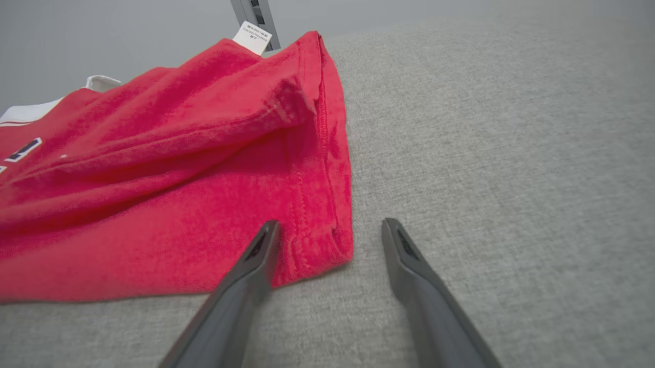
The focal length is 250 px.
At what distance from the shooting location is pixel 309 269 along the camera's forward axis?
0.087 metres

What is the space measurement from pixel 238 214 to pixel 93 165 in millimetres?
77

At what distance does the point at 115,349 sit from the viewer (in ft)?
0.275

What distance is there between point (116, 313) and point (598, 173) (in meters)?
0.200

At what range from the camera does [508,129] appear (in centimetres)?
12.4

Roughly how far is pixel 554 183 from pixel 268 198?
11.9 centimetres

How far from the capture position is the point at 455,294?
0.079 metres

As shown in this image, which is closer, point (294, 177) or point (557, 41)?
point (294, 177)

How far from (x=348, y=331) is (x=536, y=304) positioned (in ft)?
0.189

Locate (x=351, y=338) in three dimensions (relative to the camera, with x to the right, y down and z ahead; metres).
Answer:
(0.008, 0.047, 0.075)

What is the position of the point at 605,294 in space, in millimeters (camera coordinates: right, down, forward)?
(86, 35, 73)

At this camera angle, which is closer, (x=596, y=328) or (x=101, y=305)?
(x=596, y=328)

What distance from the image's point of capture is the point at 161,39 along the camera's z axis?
0.487 meters

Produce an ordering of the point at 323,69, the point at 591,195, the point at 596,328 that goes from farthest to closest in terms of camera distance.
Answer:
the point at 323,69
the point at 591,195
the point at 596,328

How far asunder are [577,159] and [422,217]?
0.077 metres

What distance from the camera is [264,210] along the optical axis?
0.105 m

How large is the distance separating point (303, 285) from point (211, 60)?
17.9 cm

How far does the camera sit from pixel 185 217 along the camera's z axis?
0.353 feet

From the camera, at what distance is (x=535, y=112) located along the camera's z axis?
13.0cm

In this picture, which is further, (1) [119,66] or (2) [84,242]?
(1) [119,66]

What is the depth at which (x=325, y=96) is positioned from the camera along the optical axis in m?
0.151

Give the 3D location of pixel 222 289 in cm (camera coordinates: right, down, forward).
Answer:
(-2.9, 3.0, 7.0)

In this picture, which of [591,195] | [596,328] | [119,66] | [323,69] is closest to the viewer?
[596,328]
